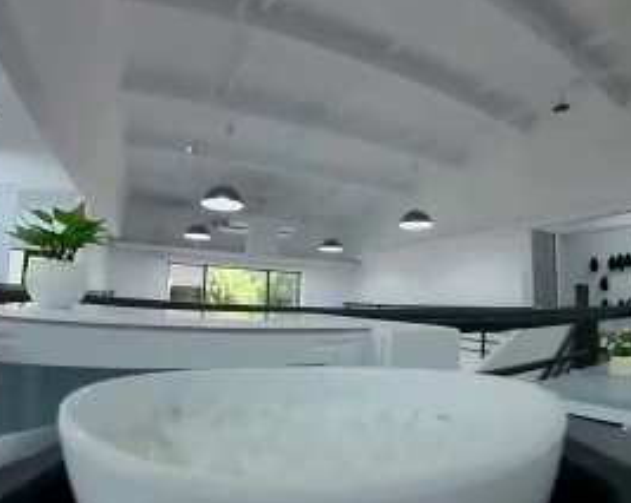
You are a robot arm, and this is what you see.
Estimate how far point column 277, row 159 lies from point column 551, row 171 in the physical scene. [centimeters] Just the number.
400.5
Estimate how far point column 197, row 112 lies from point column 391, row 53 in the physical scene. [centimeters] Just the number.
245.3
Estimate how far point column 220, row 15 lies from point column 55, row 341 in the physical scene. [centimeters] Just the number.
349.8
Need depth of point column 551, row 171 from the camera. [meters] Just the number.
4.407
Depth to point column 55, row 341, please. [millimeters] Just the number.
214
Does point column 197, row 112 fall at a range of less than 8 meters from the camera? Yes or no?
yes
